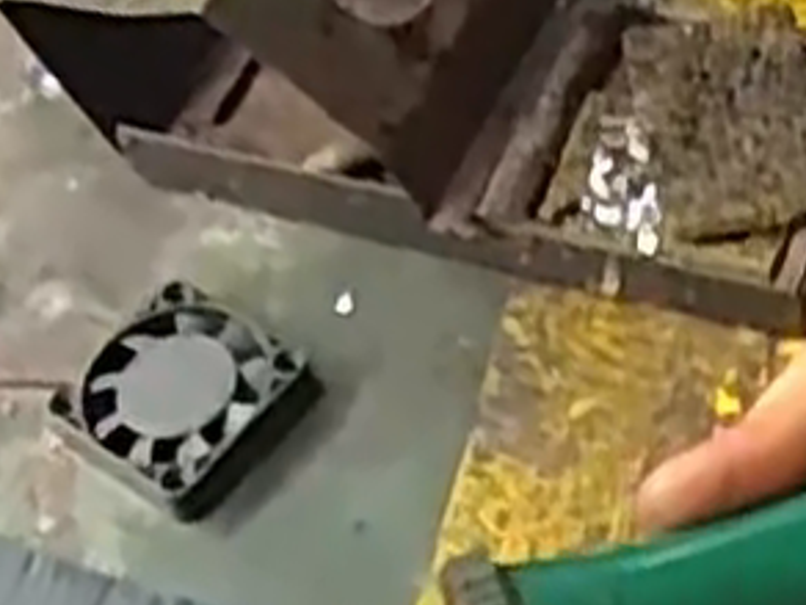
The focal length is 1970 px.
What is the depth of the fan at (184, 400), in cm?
40.6
